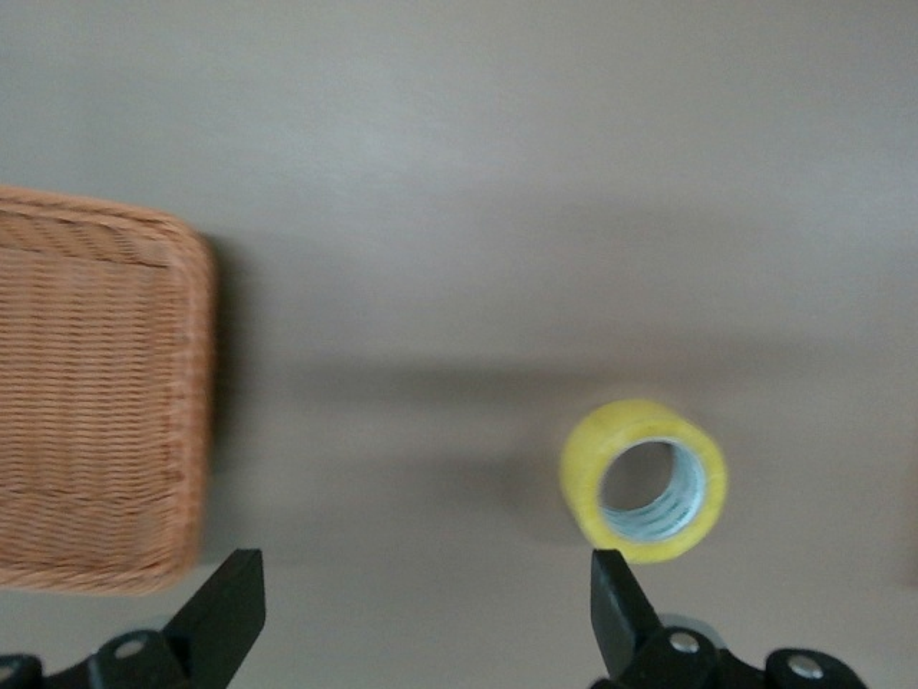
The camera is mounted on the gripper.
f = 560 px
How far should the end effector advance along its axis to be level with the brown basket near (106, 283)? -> around 0.215 m
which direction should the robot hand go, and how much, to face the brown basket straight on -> 0.230 m to the left; 0.089 m up
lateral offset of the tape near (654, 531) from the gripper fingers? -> 0.150 m to the right
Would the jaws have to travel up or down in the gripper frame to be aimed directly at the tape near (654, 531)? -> down
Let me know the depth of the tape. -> around 0.404 m
